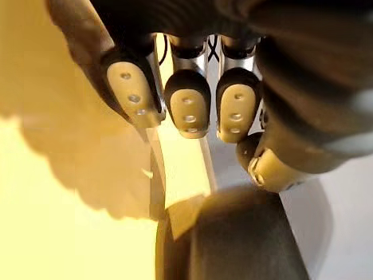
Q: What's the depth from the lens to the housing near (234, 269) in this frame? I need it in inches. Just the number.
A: 4.4
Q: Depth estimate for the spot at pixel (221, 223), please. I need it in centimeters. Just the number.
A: 12.5
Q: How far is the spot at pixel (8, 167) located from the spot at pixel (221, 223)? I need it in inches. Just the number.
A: 3.7
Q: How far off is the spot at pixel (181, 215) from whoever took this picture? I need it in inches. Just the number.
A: 4.0
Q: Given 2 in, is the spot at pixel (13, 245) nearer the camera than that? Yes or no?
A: no
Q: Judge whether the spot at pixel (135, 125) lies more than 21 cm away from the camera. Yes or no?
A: no
